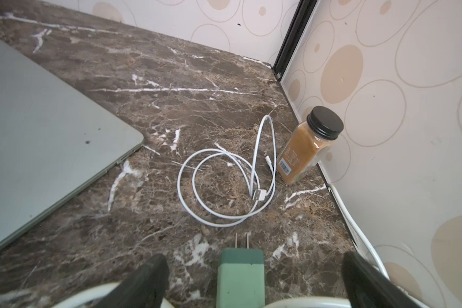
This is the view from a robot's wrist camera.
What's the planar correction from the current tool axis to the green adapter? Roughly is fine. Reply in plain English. Move 14 mm to the left and 77 mm down.
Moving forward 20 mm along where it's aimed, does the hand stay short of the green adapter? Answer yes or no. Yes
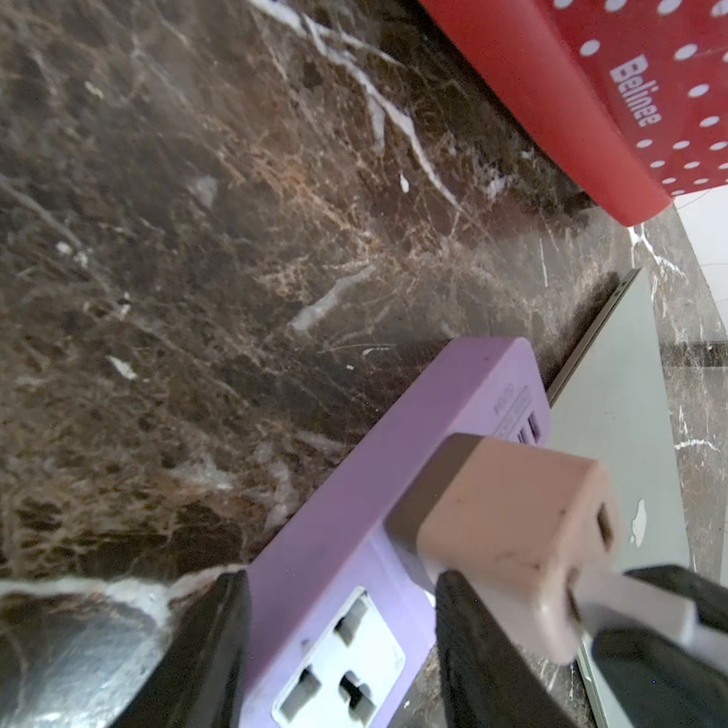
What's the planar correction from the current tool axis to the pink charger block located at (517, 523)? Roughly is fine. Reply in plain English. Move 41 mm to the right and 15 mm up.
